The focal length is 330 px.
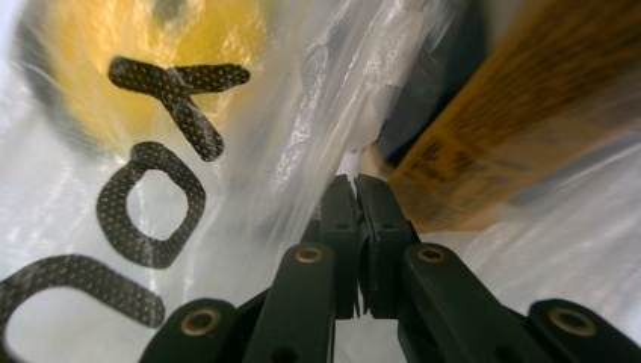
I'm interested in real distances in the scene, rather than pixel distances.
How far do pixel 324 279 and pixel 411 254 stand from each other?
0.066 ft

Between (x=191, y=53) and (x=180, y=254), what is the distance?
98 millimetres

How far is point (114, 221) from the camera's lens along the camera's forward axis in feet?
0.521

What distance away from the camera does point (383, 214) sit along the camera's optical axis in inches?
3.36

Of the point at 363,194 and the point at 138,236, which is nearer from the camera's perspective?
the point at 363,194

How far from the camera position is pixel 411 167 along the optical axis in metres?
0.136

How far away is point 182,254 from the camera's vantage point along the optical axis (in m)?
0.164

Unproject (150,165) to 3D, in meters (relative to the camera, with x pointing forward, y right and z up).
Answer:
(0.160, -0.084, 0.008)

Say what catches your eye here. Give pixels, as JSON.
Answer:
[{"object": "orange label", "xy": [520, 127]}, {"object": "clear plastic bag", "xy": [250, 144]}]

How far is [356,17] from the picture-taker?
0.138m

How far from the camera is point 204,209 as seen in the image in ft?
0.541

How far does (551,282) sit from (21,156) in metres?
0.255

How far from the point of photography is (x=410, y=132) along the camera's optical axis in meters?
0.128

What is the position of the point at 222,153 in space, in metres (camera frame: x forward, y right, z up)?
(0.162, -0.048, 0.014)

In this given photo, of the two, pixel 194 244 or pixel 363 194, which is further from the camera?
pixel 194 244

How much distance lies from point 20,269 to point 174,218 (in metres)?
0.066

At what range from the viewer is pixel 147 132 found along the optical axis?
0.512 feet

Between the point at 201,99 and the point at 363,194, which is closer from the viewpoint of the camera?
the point at 363,194
